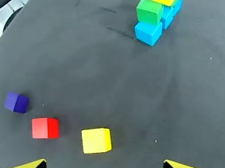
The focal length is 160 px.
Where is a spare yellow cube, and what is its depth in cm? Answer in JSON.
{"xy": [96, 140], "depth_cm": 19.3}
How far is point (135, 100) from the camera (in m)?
0.22
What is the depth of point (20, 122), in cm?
26.8
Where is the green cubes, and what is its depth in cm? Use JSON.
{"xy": [149, 9], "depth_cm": 17.6}
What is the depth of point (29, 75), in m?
0.28
